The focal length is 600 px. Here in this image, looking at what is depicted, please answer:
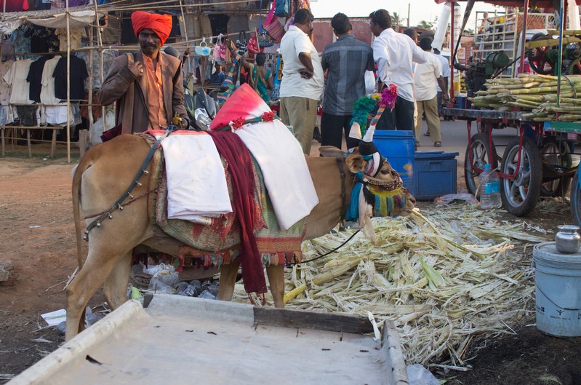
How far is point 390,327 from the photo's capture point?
243cm

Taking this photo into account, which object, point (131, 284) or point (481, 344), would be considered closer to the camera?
point (481, 344)

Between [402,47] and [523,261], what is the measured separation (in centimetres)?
399

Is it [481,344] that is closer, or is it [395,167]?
[481,344]

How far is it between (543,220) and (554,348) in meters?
3.32

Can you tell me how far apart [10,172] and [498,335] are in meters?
10.6

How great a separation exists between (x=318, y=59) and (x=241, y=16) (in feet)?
28.5

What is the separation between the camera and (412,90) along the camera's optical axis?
28.2 ft

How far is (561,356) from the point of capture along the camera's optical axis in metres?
3.96

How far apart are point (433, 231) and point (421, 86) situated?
6.43 m

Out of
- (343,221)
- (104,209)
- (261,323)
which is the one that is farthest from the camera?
(343,221)

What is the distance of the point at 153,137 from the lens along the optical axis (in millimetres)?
4082

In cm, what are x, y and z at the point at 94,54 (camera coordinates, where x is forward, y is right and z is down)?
(1335, -434, -304)

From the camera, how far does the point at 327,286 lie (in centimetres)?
529

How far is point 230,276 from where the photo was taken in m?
4.56

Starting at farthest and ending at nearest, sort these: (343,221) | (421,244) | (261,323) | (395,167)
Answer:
(395,167) > (421,244) > (343,221) > (261,323)

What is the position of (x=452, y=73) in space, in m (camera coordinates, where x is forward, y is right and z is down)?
(9.13, 2.45, -1.79)

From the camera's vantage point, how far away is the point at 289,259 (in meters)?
4.21

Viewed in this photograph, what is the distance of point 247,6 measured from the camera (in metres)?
15.7

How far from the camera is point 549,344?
411cm

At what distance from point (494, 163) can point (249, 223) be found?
5.20 meters

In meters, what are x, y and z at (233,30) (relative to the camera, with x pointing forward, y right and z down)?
(16.25, -1.53, -4.34)

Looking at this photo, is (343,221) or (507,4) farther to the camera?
(507,4)
